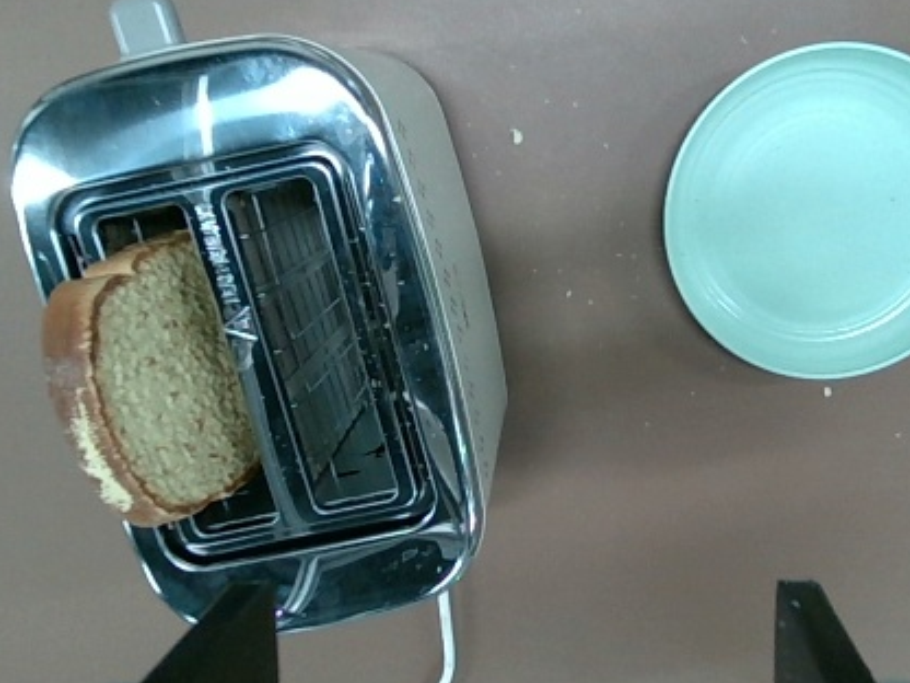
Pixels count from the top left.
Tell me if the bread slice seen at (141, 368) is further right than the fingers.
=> no
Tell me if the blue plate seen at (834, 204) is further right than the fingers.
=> yes
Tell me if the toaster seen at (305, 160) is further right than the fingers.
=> no
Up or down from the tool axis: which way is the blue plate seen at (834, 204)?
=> up
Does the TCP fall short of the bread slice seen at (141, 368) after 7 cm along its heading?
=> yes
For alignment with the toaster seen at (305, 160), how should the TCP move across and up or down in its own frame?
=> 9.5 cm to the left / 9.3 cm up
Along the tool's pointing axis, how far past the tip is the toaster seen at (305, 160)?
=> 16.6 cm
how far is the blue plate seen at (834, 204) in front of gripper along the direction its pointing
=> 35.7 cm
